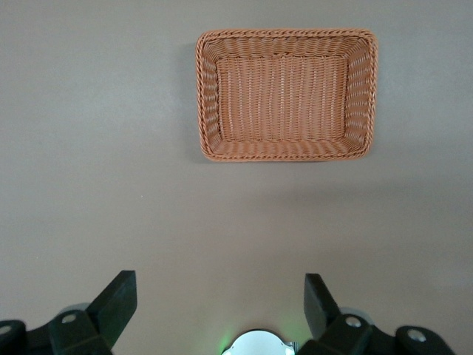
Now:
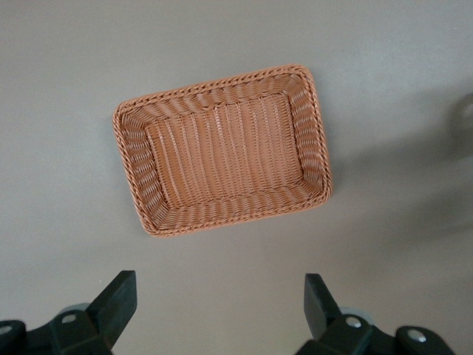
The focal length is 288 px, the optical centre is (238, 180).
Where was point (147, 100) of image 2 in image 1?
[231, 33]
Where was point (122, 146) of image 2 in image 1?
[199, 70]
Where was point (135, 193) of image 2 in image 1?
[201, 115]
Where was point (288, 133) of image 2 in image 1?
[340, 93]
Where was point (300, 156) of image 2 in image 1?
[346, 115]
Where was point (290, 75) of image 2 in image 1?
[358, 38]
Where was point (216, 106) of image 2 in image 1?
[284, 56]
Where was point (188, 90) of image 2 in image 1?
[269, 33]
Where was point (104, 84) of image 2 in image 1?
[187, 14]
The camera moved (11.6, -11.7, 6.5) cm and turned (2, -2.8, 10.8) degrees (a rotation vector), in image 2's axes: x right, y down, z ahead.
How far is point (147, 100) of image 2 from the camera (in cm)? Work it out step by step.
In image 1: (231, 33)
Lens distortion: small
Corrected for the turn = (231, 33) rotated by (-2, 2.8, -10.8) degrees = (219, 48)
Parallax in x = 219 - 147 = 72 px
Pixels from centre = 219 - 238 = -19 px
Depth = (focal length * move right - pixels from centre * move ahead) / parallax = (288 * 11.6 - (-19) * 6.5) / 72 = (3340.8 - (-123.5)) / 72 = 3464.3 / 72 = 48.1 cm
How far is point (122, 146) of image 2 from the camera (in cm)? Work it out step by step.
In image 1: (199, 70)
Lens distortion: small
Corrected for the turn = (199, 70) rotated by (-2, 2.8, -10.8) degrees = (195, 90)
Parallax in x = 195 - 122 = 73 px
Pixels from centre = 195 - 238 = -43 px
Depth = (focal length * move right - pixels from centre * move ahead) / parallax = (288 * 11.6 - (-43) * 6.5) / 73 = (3340.8 - (-279.5)) / 73 = 3620.3 / 73 = 49.6 cm
